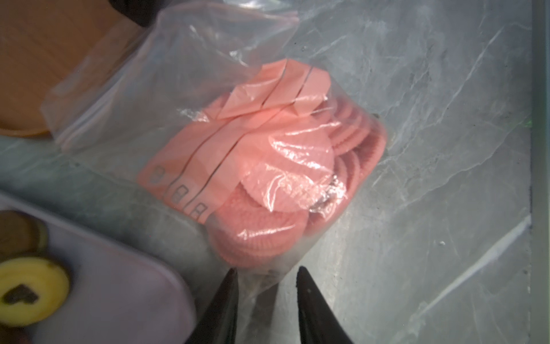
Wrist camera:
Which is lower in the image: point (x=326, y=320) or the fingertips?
point (x=326, y=320)
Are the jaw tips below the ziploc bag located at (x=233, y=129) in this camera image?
yes
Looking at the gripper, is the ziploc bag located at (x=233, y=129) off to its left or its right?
left
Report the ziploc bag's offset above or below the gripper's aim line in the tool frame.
6.6 centimeters up
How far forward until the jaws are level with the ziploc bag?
1.5 centimeters
